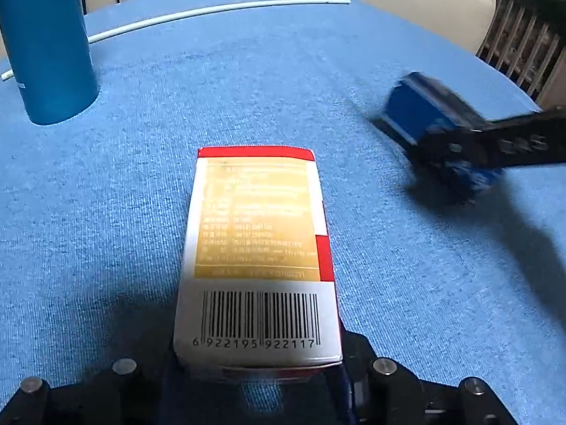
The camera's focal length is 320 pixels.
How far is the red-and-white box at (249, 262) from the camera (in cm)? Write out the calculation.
Physical size ≈ 4.5 cm
Opposite edges: (182, 262), (331, 262)
Apparent size = 331 − 182 = 149 px
Depth = focal length × physical size ÷ apparent size = 320 × 4.5 ÷ 149 = 9.7 cm
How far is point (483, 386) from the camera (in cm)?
6.0
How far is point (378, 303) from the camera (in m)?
0.14
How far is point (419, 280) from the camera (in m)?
0.15
